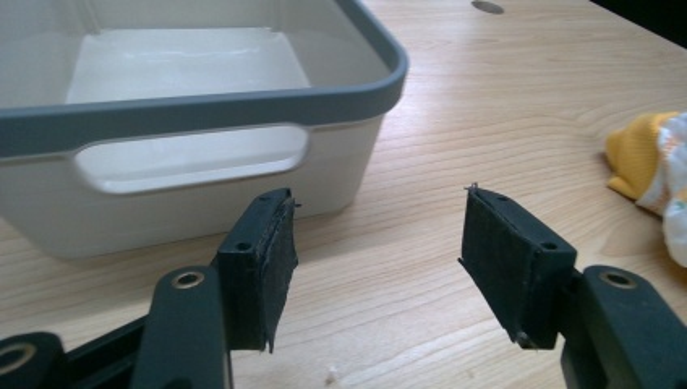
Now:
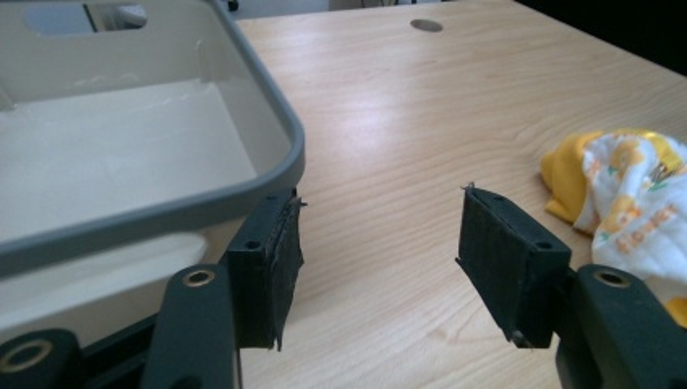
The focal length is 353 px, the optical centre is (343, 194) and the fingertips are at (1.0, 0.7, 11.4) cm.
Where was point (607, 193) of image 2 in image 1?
[683, 168]
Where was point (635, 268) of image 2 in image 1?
out of view
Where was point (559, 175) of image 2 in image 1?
[628, 152]
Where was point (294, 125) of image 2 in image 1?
[397, 52]
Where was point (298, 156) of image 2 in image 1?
[400, 78]
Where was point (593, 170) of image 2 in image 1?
[669, 146]
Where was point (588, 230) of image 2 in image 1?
[654, 207]
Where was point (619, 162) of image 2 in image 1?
out of view
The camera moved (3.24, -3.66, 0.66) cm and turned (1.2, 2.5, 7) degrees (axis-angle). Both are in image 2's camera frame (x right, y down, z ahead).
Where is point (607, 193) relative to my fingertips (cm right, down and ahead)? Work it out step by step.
Match in image 1: (683, 168)
Lens distortion: small
Corrected for the turn = (683, 168) rotated by (-1.2, -2.5, -7) degrees = (649, 138)
Shift in y = 138 - 193 = -55 px
Pixels from centre = 138 - 194 = -56 px
Depth = (focal length × move down - pixels from centre × move ahead) / shift = (353 × (-3.66) - (-56) × 0.66) / (-55) = (-1291.98 - (-36.96)) / (-55) = -1255.02 / (-55) = 22.8 cm
Right of the camera ≈ 17.3 cm
Down from the camera ≈ -0.1 cm
From the fingertips = (right, down, depth) - fingertips = (17.3, -0.1, 22.8) - (1.0, 0.7, 11.4) = (16.3, -0.8, 11.4) cm
If I closed now, would that point be between the fingertips? no
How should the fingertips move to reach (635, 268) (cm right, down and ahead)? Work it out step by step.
Match in image 1: out of view, so can't triangulate
Depth ≈ 18.2 cm
Right of the camera = (x - centre x) × depth / focal length = (635 - 343) × 18.2 / 353 = 15.1 cm
Down from the camera = (y - centre y) × depth / focal length = (268 - 194) × 18.2 / 353 = 3.8 cm
From the fingertips = (right, down, depth) - fingertips = (15.1, 3.8, 18.2) - (1.0, 0.7, 11.4) = (14.1, 3.1, 6.8) cm
If I closed now, would that point be between the fingertips? no
